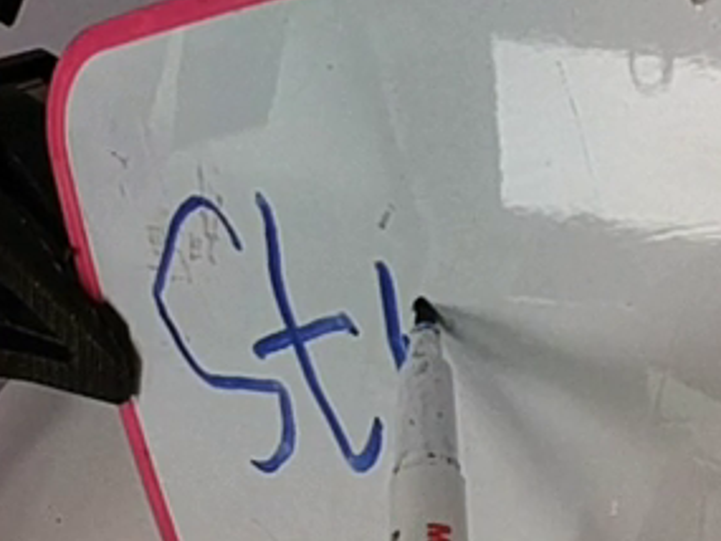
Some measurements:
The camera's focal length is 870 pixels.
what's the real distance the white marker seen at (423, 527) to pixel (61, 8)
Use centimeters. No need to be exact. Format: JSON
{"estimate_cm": 56}
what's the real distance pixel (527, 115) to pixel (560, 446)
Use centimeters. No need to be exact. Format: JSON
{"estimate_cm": 5}
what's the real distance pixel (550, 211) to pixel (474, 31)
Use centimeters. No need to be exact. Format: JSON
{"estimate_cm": 3}
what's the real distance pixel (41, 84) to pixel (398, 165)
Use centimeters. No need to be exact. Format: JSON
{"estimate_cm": 16}
